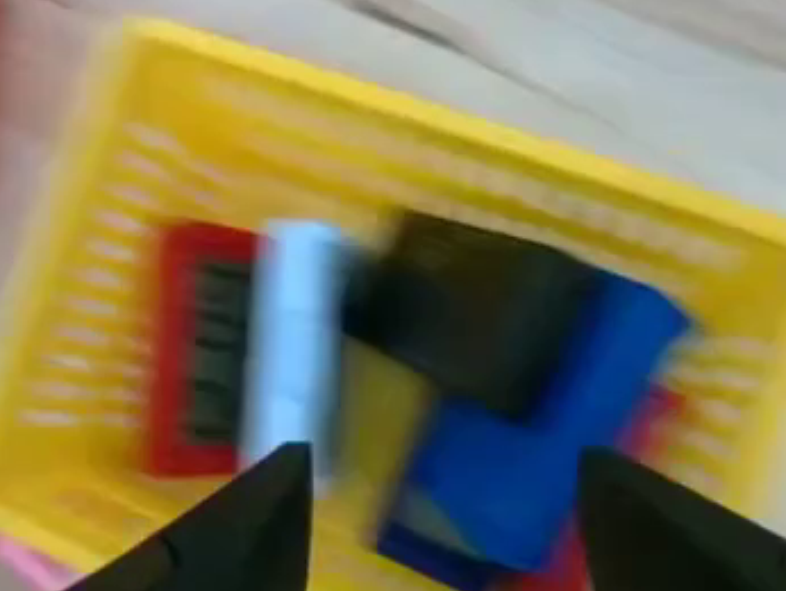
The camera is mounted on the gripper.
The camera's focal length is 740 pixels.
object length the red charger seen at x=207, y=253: 59 mm
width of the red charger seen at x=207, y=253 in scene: 21 mm
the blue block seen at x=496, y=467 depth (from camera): 154 mm
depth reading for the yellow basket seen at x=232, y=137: 187 mm
